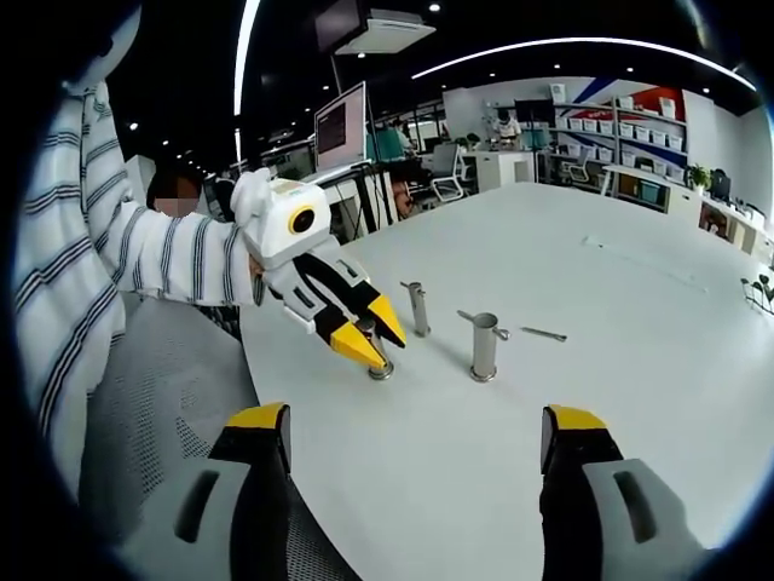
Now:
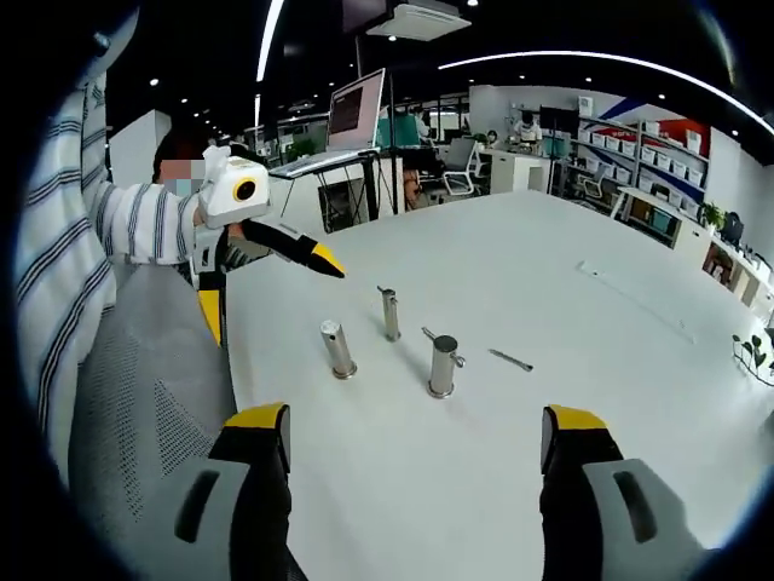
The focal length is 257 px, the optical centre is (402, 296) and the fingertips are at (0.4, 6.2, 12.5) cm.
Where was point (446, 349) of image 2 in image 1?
[488, 325]
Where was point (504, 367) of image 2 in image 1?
[539, 342]
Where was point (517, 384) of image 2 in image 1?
[554, 357]
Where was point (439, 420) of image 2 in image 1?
[484, 404]
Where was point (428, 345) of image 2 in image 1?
[466, 327]
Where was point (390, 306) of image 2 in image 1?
[417, 300]
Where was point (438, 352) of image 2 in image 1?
[479, 331]
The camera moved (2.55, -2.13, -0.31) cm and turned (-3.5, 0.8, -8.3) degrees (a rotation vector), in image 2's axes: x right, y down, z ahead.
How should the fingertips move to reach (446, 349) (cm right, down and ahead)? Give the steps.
Same point in image 1: (488, 325)
Lens distortion: small
Without the rotation = (488, 325) rotated by (3.5, -0.8, 8.3) degrees = (480, 321)
Shift in x = 480 - 446 = 34 px
Pixels from centre = 480 - 402 = 78 px
Depth = (focal length * move right - pixels from centre * move ahead) / shift = (257 * 2.55 - 78 * (-0.31)) / 34 = (655.35 - (-24.18)) / 34 = 679.53 / 34 = 20.0 cm
Right of the camera = (x - centre x) * depth / focal length = (446 - 402) * 20.0 / 257 = 3.4 cm
Down from the camera = (y - centre y) * depth / focal length = (349 - 296) * 20.0 / 257 = 4.1 cm
Offset = (right, down, depth) - fingertips = (3.4, 4.1, 20.0) - (0.4, 6.2, 12.5) = (3.0, -2.1, 7.5) cm
Between the fingers? no
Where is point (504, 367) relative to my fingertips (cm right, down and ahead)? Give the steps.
Same point in image 1: (539, 342)
Lens distortion: too large to triangulate
Estimated depth ~ 24.9 cm
Right of the camera ~ 10.7 cm
Down from the camera ~ 7.4 cm
Offset = (right, down, depth) - fingertips = (10.7, 7.4, 24.9) - (0.4, 6.2, 12.5) = (10.3, 1.2, 12.4) cm
Between the fingers? no
